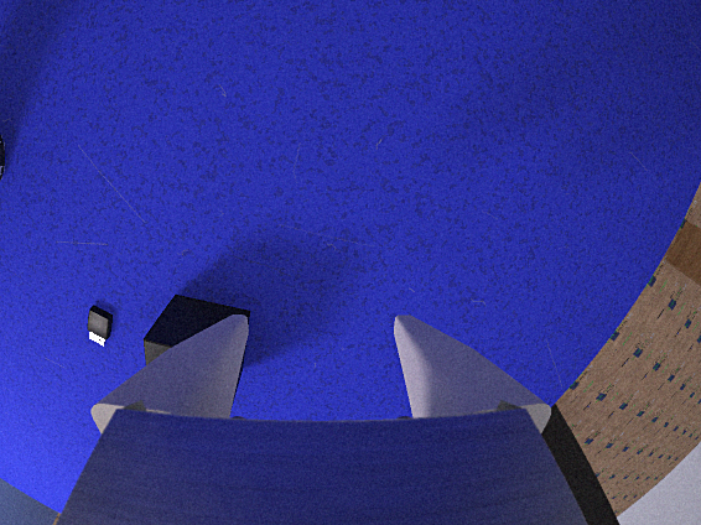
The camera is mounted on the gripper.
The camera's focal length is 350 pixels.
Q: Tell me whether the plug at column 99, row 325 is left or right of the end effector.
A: Left
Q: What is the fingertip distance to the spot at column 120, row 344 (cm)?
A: 18.8 cm
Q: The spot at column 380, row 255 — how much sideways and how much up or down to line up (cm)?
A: 3.5 cm to the right; 0.5 cm up
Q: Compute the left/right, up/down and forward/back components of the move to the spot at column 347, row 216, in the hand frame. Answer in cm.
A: 1.5 cm to the right; 2.9 cm up; 6.9 cm forward
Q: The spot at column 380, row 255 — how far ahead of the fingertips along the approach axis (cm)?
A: 6.9 cm
